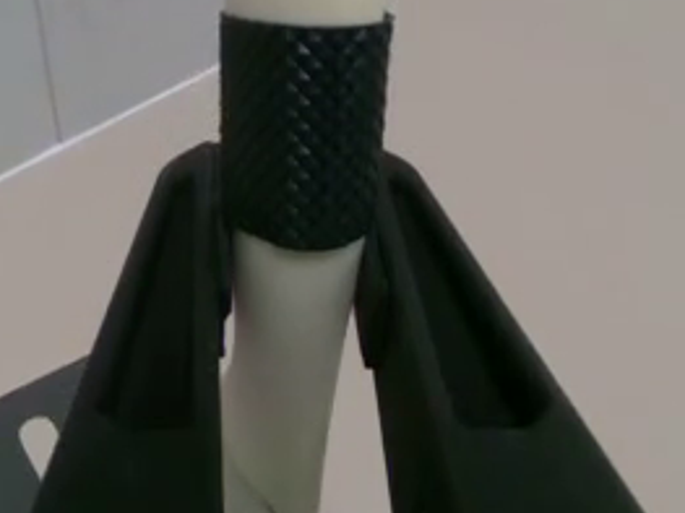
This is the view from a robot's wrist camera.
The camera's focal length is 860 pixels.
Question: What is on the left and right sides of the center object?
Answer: They are the two black fingers of a gripper.

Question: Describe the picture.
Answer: Two black gripper fingers hold a whitish rod with a black textured band, above a plain beige surface.

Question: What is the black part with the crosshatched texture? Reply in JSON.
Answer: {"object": "textured black band around a pale rod"}

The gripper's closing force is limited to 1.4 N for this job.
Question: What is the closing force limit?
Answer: The closing force limit is 1.4 N.

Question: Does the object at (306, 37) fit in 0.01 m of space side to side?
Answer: No

